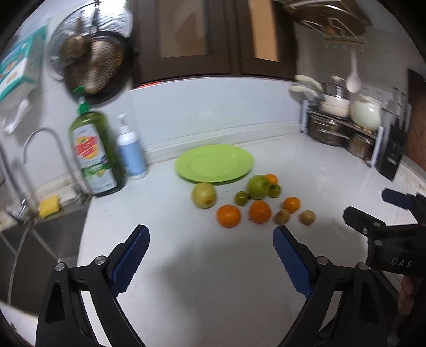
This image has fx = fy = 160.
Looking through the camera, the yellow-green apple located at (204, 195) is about 11.8 inches away.
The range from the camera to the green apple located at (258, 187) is 12.2 inches.
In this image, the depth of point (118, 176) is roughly 15.1 inches.
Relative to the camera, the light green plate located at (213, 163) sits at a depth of 18.4 inches.
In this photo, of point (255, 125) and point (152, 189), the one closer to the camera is point (152, 189).
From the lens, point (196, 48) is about 17.6 inches away.
